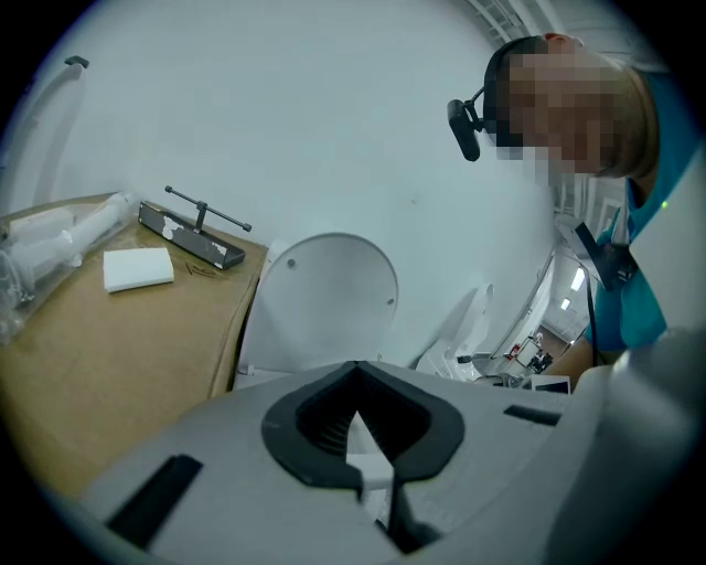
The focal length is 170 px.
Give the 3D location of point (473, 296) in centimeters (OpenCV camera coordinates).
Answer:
(84.5, 11.5, 104.2)

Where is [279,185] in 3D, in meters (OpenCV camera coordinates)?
(-0.225, -0.281, 0.432)

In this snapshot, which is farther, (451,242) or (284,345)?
(451,242)

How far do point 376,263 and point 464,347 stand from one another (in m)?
1.054

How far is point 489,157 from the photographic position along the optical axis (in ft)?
2.059

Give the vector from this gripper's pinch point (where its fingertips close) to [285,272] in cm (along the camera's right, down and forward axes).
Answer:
(-14.5, -7.0, 20.0)

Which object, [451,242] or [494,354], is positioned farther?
[494,354]

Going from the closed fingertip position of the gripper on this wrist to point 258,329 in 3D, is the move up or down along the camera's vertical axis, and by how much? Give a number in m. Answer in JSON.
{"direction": "down", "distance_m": 0.053}

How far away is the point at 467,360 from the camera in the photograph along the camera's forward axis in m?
0.938

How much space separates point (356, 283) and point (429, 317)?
0.734 m

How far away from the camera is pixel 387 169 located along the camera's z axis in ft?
1.694

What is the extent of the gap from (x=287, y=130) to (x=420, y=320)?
103.9cm

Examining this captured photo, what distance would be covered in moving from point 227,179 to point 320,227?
0.323 metres

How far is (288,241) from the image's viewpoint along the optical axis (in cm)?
50.7

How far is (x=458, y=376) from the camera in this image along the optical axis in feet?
2.605

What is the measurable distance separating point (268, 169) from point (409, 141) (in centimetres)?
49.9

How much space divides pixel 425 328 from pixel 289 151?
107.8 cm

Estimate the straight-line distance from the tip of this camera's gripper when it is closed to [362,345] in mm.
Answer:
375

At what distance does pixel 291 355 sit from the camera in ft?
1.256

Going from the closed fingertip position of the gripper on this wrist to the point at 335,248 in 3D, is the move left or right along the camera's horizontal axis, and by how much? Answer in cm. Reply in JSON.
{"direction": "left", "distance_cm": 4.8}

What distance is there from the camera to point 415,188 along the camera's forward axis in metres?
0.578

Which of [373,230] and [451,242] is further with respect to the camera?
[451,242]

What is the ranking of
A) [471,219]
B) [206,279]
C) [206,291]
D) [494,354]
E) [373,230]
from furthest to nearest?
[494,354]
[471,219]
[373,230]
[206,279]
[206,291]

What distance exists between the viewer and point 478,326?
3.408ft

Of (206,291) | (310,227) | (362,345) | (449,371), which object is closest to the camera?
(206,291)

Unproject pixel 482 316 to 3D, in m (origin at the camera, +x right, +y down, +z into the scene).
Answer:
(0.945, 0.267, 1.049)

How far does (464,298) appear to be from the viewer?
1004mm
